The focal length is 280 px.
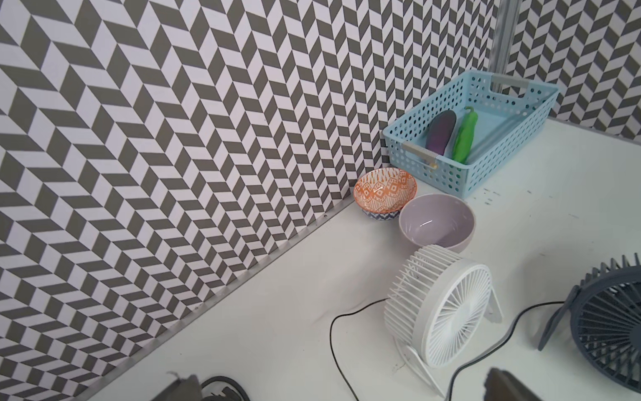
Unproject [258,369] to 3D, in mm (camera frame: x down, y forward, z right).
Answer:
(241, 405, -94)

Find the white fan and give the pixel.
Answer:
(446,305)

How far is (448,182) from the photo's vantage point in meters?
0.531

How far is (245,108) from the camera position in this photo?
42.8cm

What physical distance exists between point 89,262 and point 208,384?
0.785ft

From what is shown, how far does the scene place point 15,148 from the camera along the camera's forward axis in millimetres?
290

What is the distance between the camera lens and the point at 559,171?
0.543 metres

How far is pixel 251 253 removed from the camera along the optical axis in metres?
0.554

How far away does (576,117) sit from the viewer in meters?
0.638

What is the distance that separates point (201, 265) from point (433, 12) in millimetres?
625

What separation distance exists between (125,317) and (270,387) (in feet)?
0.887

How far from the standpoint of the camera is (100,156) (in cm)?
34.0

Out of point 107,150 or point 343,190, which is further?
point 343,190

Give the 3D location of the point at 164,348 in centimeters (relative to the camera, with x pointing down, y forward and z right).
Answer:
(24.3, 46.2, -27.4)

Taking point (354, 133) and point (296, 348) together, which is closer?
point (296, 348)

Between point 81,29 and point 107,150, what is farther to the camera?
point 107,150

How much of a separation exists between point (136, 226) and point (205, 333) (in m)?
0.205

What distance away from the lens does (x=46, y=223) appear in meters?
0.332
